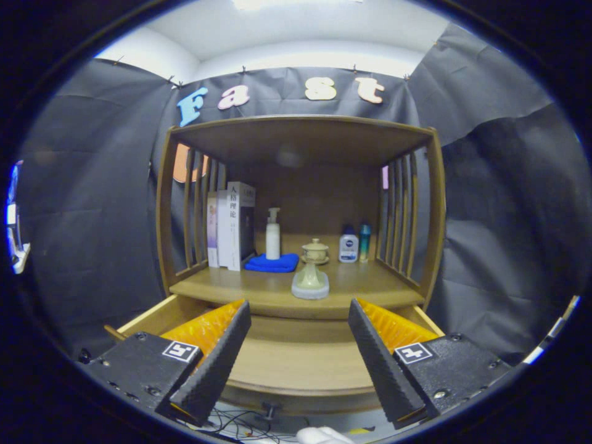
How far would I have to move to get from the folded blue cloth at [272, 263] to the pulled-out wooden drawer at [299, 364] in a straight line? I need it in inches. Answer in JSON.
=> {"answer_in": 13.0}
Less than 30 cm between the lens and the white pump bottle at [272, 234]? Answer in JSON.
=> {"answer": false}
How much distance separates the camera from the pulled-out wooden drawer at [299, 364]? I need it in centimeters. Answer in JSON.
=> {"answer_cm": 26.7}
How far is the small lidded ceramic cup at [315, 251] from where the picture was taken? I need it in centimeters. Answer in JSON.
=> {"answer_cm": 59.5}
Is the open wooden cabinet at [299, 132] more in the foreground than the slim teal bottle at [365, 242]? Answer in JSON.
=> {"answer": true}
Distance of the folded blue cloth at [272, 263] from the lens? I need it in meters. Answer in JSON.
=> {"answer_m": 0.547}
